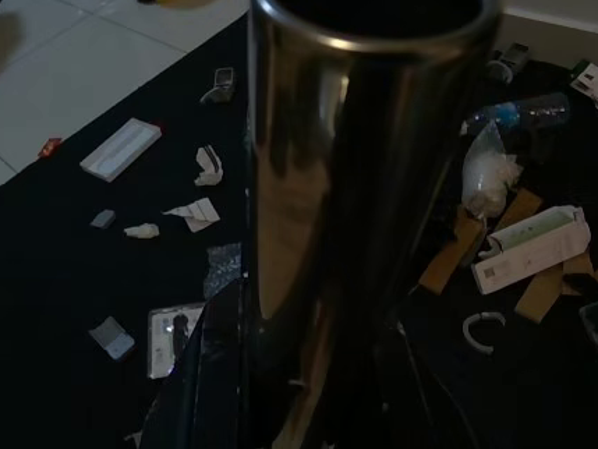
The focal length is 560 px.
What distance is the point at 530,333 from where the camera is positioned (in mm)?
722

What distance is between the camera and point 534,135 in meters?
0.876

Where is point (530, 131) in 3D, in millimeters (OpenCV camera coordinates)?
(348, -140, 877)

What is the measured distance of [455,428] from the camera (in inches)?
2.69

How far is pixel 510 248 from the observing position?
765mm

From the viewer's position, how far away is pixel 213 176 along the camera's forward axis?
39.33 inches

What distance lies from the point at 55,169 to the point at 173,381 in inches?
45.26

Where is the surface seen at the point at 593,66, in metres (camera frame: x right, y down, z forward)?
(0.482, -0.260, 0.961)

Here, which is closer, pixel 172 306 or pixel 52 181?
pixel 172 306

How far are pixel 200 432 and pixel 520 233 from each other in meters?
0.779

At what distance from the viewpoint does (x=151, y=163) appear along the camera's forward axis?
106.3cm

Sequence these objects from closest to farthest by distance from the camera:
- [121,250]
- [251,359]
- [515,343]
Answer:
1. [251,359]
2. [515,343]
3. [121,250]

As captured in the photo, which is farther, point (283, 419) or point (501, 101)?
point (501, 101)

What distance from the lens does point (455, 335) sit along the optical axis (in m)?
0.737

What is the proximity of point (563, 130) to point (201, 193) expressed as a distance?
608mm

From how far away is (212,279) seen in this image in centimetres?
85.1

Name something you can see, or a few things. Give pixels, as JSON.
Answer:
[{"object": "wide chrome tube", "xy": [347, 172]}]

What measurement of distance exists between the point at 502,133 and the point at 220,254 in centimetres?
47.1
